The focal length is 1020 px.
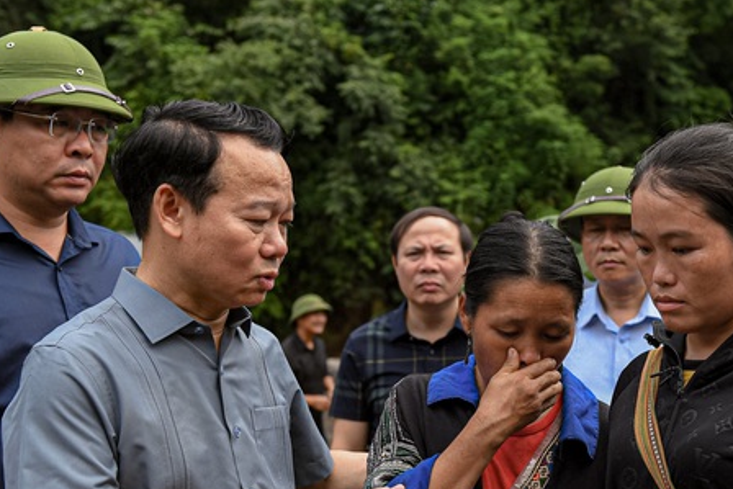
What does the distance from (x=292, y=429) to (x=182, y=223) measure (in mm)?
636

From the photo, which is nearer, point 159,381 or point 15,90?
point 159,381

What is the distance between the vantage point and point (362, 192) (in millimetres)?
16081

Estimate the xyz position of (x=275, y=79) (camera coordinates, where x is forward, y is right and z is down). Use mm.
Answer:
(15596, -1346, -2467)

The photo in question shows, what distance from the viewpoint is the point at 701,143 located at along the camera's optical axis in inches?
81.2

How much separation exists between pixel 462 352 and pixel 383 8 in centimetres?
1397

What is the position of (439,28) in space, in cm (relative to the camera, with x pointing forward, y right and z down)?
(1789, 128, -374)

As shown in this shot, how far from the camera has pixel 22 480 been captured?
1898 millimetres

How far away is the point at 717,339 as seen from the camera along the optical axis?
2.06 m

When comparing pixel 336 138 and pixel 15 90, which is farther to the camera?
pixel 336 138

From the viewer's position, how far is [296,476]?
2.54 m

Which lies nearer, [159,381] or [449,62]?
[159,381]

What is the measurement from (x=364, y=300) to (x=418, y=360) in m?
12.7

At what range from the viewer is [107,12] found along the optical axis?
18408 mm

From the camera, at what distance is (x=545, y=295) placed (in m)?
2.23

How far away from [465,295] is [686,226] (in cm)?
63

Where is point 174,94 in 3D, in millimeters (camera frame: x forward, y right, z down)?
(16121, -2939, -2303)

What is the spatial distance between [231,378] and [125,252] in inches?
44.5

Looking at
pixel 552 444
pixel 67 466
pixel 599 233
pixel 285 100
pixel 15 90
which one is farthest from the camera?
pixel 285 100

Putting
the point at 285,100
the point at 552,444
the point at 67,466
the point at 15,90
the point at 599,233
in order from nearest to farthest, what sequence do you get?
the point at 67,466 → the point at 552,444 → the point at 15,90 → the point at 599,233 → the point at 285,100

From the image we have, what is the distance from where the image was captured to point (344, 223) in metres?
15.9

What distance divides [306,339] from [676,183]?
856 cm

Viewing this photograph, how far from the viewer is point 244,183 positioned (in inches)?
83.5
